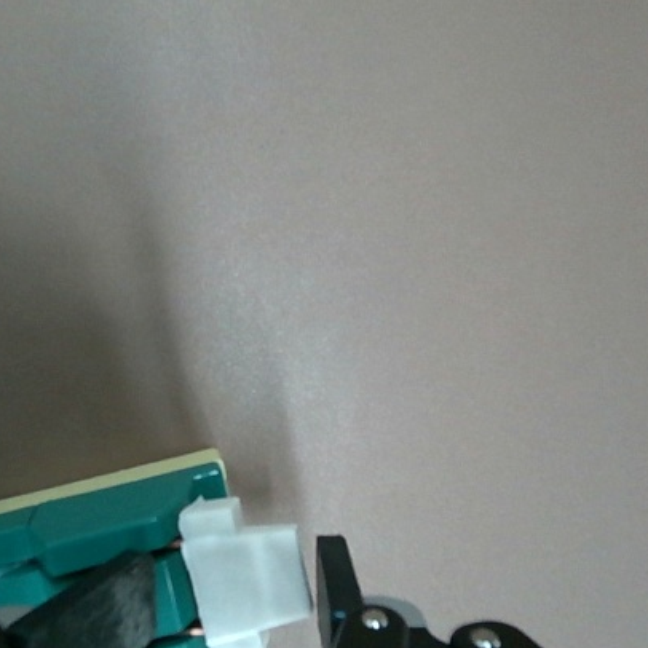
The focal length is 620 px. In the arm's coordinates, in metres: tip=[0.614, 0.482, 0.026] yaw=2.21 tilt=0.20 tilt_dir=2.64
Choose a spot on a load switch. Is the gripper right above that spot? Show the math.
Load switch: pixel (72, 530)
Spot straight below the gripper: (226, 581)
Gap right in the image ≈ -0.038 m
Gap up in the image ≈ 0.019 m
Image right, in the arm's axes = (cos(yaw), sin(yaw)) = (cos(2.21), sin(2.21)) = (-0.597, 0.803)
Image up, in the arm's axes = (-sin(yaw), cos(yaw)) = (-0.803, -0.597)
Move = gap right × image right + gap up × image up = -0.038 × (-0.597, 0.803) + 0.019 × (-0.803, -0.597) = (0.007, -0.042) m
Goal = tip + move = (0.614, 0.482) + (0.007, -0.042) = (0.621, 0.440) m
Distance to move = √(0.007² + (-0.042)²) = 0.043 m
Lined up (within 0.02 m)? 0.043 ≥ 0.02, so no
